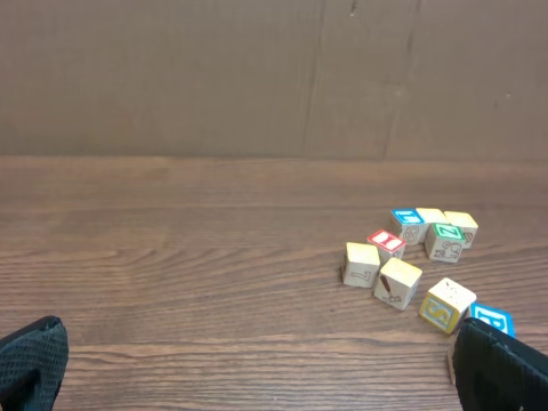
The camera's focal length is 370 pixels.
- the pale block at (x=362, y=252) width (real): 3 centimeters
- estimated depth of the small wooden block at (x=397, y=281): 33 centimeters
